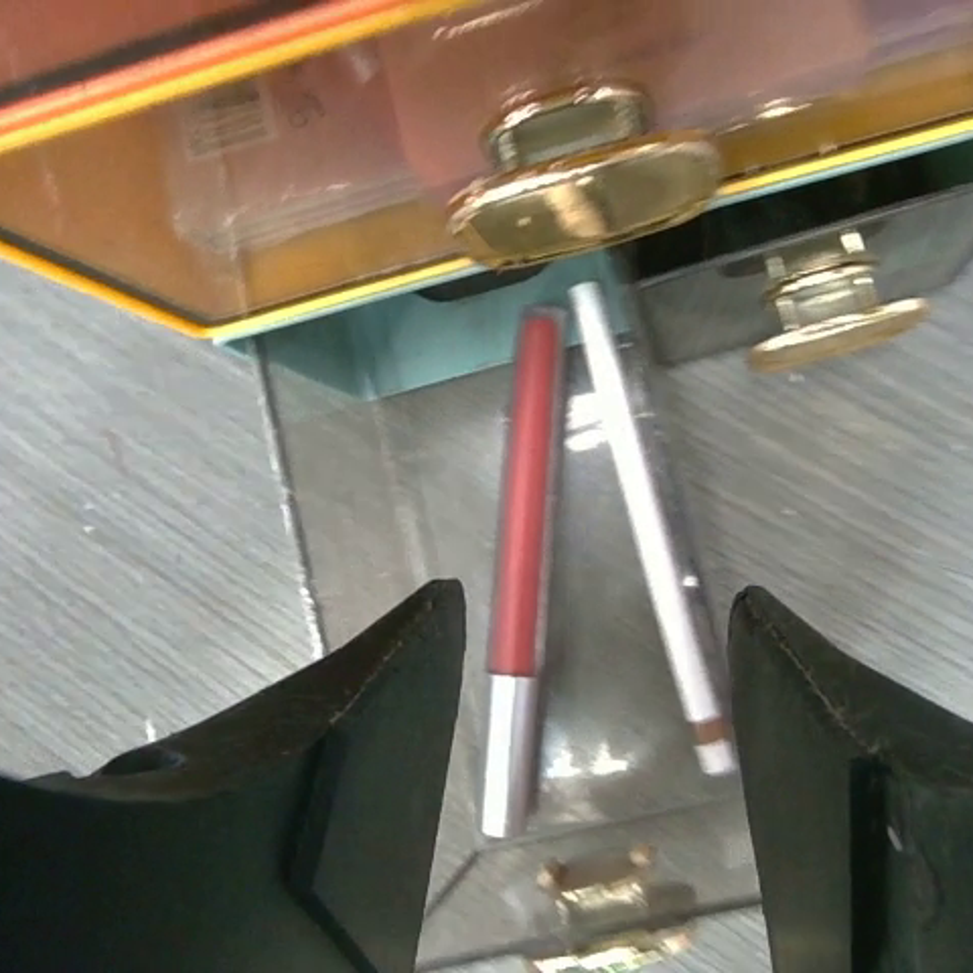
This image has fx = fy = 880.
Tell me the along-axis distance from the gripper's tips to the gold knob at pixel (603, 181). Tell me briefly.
Looks like 2.5cm.

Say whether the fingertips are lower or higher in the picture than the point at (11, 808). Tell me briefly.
In the picture, the fingertips appear higher than the point at (11, 808).

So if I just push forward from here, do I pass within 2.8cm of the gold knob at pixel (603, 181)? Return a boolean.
False

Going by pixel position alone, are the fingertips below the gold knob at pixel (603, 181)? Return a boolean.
True.

